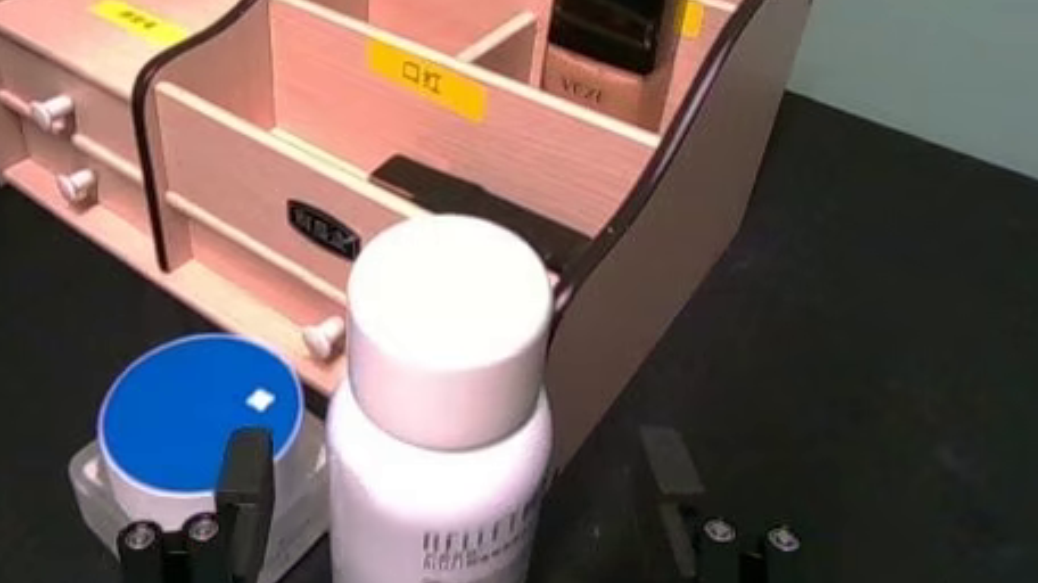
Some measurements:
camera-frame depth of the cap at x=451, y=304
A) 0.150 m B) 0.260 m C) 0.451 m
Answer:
A
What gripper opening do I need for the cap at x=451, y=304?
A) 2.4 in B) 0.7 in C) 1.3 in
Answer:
C
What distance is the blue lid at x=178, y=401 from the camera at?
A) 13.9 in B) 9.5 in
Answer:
B
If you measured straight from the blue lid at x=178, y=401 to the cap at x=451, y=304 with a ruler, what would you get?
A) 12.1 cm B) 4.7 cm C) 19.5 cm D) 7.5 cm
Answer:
A
